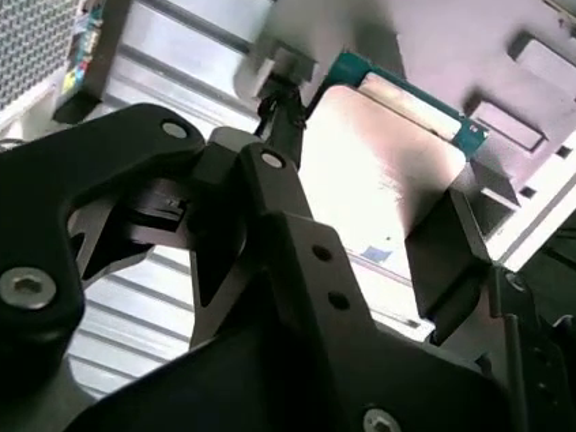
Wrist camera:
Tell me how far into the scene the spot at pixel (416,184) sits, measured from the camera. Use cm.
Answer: 14.9 cm
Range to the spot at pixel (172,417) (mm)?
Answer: 64 mm
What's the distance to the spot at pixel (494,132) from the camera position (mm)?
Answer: 353 mm
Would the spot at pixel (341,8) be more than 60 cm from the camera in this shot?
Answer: no
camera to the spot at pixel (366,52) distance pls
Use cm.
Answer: 33.1 cm
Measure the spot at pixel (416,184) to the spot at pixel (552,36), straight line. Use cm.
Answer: 24.3 cm
